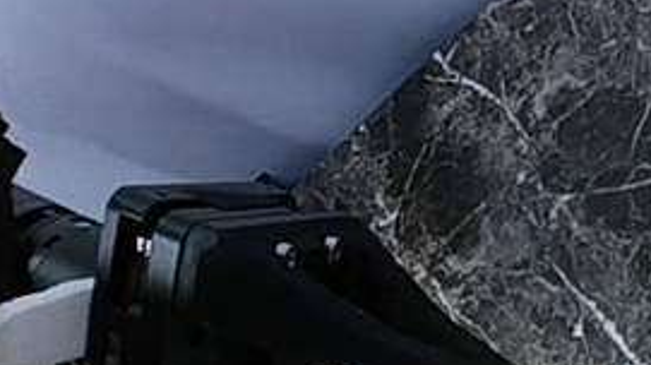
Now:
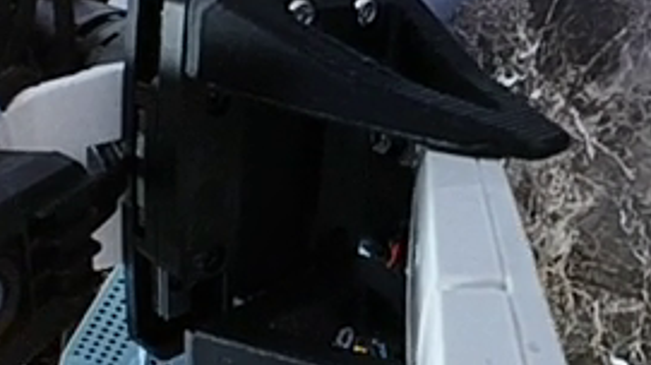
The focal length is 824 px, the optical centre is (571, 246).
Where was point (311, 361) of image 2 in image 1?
out of view
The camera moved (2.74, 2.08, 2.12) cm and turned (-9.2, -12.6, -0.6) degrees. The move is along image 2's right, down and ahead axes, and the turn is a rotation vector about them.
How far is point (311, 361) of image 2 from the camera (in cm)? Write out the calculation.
Match in image 1: out of view, so can't triangulate
Depth by eye ~ 18.4 cm
